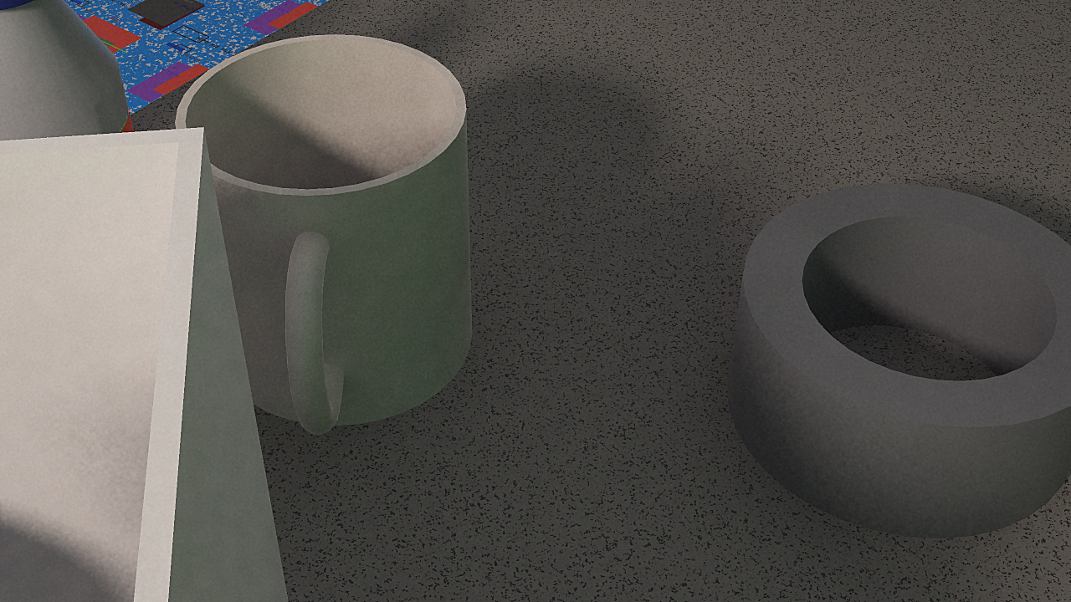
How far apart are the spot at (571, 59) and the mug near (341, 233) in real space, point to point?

9.7 in

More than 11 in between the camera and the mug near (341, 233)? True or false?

true

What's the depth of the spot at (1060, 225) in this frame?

20.6 in

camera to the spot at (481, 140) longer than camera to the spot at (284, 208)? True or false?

true

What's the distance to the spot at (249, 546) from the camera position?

11.1 in

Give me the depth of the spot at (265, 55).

17.2 in

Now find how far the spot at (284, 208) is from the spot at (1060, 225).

12.0 in

